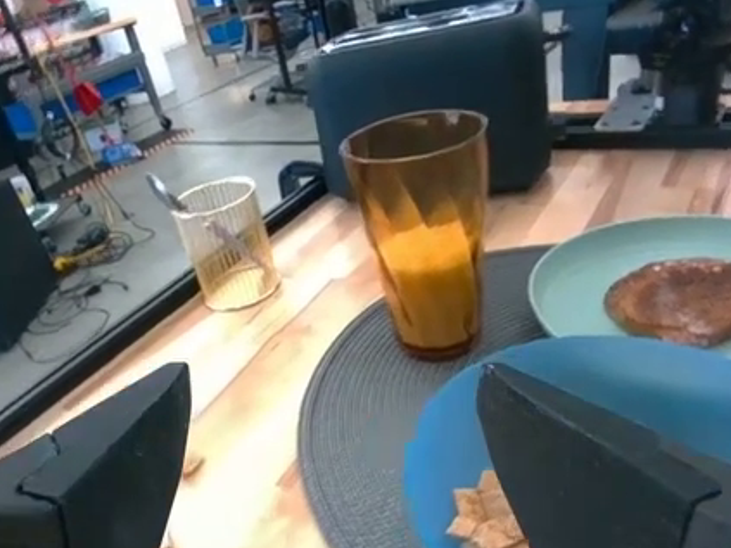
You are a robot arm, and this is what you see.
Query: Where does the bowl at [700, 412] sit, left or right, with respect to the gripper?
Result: right
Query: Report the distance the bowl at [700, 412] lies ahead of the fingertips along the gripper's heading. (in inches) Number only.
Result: 5.3
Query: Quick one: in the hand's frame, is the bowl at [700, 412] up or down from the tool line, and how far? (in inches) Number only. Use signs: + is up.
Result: -3.6
